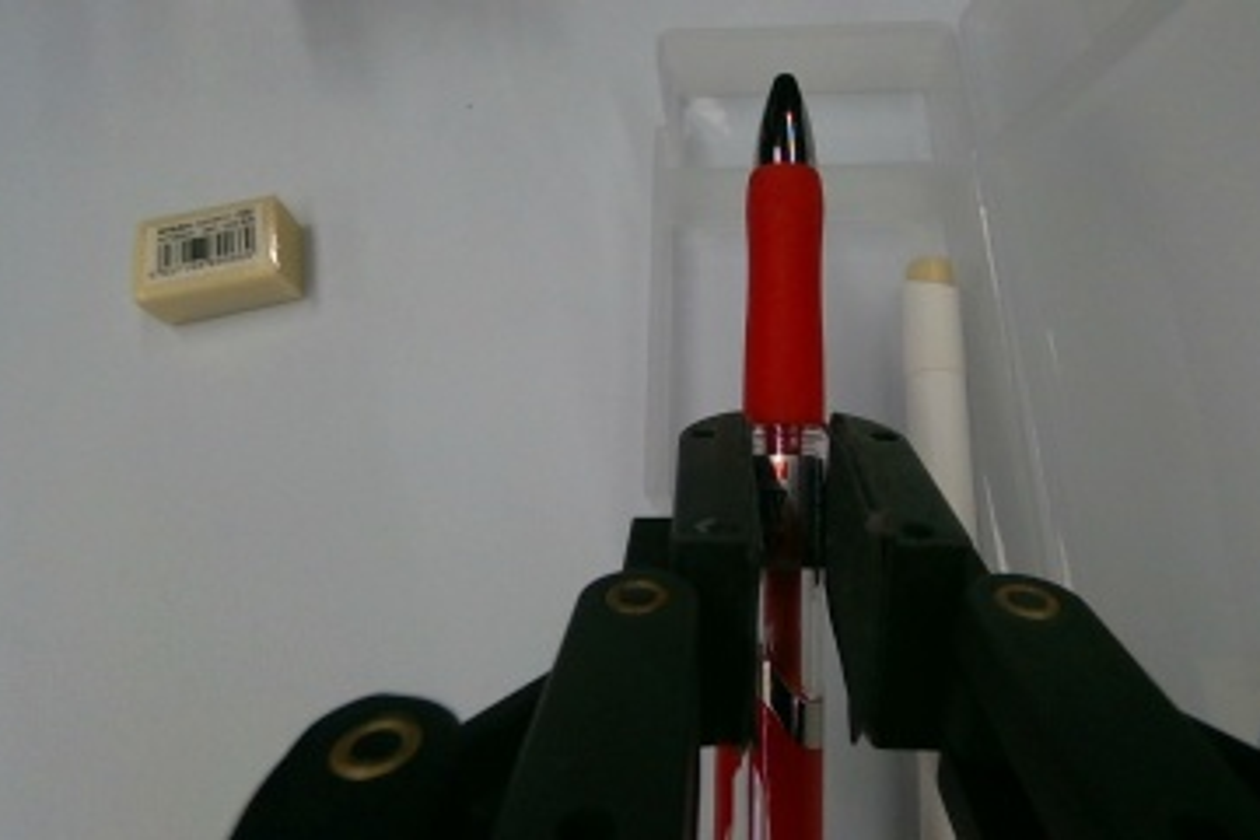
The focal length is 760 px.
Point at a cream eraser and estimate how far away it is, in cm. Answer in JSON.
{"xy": [218, 253], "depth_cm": 17.3}
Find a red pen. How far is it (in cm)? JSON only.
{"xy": [778, 768], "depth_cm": 8.4}
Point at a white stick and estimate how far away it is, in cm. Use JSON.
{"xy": [929, 288], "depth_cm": 16.2}
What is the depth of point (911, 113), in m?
0.20
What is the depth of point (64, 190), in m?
0.20
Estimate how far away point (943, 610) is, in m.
0.07
